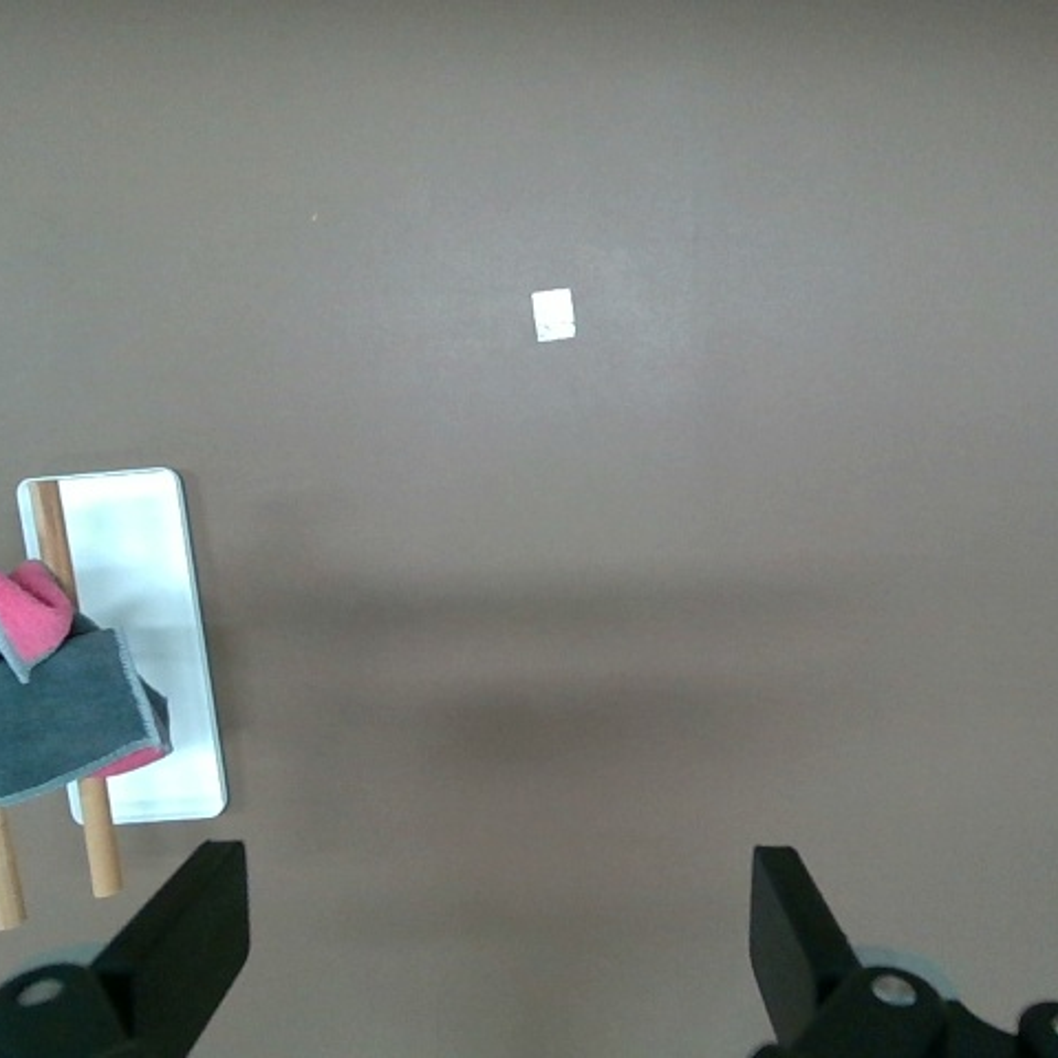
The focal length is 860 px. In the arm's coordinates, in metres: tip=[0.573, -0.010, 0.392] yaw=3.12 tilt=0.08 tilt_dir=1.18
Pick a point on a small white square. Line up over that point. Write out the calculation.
Small white square: pixel (554, 316)
Where the gripper would land: (561, 531)
Error right in the image ≈ -0.002 m
Error up in the image ≈ 0.138 m
Image right, in the arm's axes = (cos(yaw), sin(yaw)) = (cos(3.12), sin(3.12)) = (-1.000, 0.022)
Image up, in the arm's axes = (-sin(yaw), cos(yaw)) = (-0.022, -1.000)
Move = error right * image right + error up * image up = -0.002 * (-1.000, 0.022) + 0.138 * (-0.022, -1.000) = (-0.001, -0.138) m
New position = tip + move = (0.573, -0.010) + (-0.001, -0.138) = (0.572, -0.148) m
Length of the move = sqrt((-0.001)^2 + (-0.138)^2) = 0.138 m
Lined up to begin with (within 0.02 m)? 0.138 >= 0.02, so no
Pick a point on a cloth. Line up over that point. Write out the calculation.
Cloth: pixel (3, 706)
Where the gripper would land: (561, 531)
Error right in the image ≈ -0.282 m
Error up in the image ≈ -0.062 m
Image right, in the arm's axes = (cos(yaw), sin(yaw)) = (cos(3.12), sin(3.12)) = (-1.000, 0.022)
Image up, in the arm's axes = (-sin(yaw), cos(yaw)) = (-0.022, -1.000)
Move = error right * image right + error up * image up = -0.282 * (-1.000, 0.022) + (-0.062) * (-0.022, -1.000) = (0.283, 0.056) m
New position = tip + move = (0.573, -0.010) + (0.283, 0.056) = (0.856, 0.046) m
Length of the move = sqrt(0.283^2 + 0.056^2) = 0.288 m
Lined up to begin with (within 0.02 m)? 0.288 >= 0.02, so no
